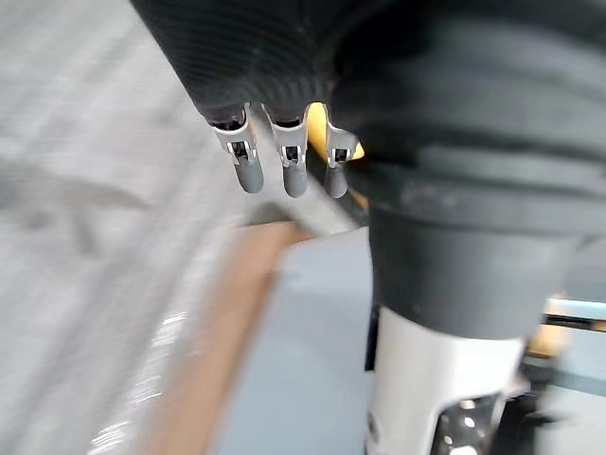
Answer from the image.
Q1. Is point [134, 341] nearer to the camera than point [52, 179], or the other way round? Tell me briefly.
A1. Point [52, 179], by the look of it.

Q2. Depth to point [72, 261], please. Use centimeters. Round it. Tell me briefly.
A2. Approximately 47 cm.

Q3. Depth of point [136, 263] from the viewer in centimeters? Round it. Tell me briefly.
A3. 54 cm, roughly.

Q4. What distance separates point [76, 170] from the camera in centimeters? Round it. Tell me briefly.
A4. 47 cm.

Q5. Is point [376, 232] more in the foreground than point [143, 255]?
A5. Yes.

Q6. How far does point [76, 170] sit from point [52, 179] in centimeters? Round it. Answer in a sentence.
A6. It comes to 4 cm.

